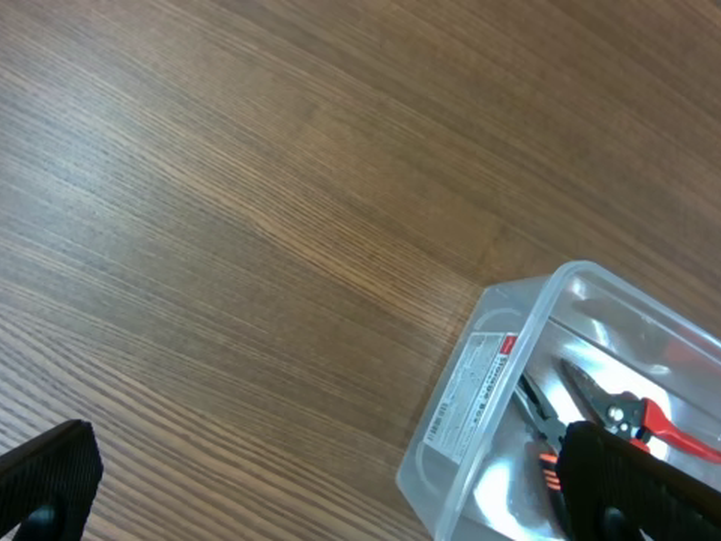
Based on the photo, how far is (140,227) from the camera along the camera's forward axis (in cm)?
30.6

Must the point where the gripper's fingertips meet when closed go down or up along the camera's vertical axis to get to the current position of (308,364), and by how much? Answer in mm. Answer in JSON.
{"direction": "down", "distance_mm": 30}

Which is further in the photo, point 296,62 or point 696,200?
point 696,200

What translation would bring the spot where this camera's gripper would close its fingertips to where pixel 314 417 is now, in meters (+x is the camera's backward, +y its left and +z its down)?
(-0.234, 0.025, 0.065)

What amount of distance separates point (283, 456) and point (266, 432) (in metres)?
0.020

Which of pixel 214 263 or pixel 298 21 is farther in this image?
pixel 298 21

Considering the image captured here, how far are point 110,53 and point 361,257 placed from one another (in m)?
0.215

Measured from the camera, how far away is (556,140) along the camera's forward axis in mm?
396

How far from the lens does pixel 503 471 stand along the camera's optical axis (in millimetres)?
363

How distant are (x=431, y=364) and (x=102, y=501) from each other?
23.2 cm

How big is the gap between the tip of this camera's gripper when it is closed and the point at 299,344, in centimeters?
23.8

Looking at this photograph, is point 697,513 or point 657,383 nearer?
point 697,513

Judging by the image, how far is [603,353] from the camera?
0.392 meters

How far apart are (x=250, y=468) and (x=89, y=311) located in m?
0.144

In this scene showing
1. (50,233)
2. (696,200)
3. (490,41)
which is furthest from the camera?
(696,200)

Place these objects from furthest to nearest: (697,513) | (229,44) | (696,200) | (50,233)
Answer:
(696,200), (229,44), (50,233), (697,513)

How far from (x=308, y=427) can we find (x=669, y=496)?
28.1 centimetres

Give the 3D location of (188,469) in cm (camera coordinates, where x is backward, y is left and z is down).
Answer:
(-30.5, 11.0, 12.8)

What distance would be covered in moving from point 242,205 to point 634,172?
1.053ft

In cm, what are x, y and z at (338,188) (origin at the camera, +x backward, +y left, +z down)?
(-34.4, 1.6, -5.8)

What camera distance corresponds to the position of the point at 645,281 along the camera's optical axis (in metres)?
0.410

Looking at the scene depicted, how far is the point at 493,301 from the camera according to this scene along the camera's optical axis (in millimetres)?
337

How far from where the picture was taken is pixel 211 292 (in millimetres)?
316

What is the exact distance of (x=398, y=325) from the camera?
349 mm

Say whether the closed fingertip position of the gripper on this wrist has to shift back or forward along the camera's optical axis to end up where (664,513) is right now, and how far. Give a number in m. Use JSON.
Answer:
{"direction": "back", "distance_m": 0.026}

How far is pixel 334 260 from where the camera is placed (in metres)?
0.340

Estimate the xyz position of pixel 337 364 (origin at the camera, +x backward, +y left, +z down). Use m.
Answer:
(-0.335, 0.016, 0.065)
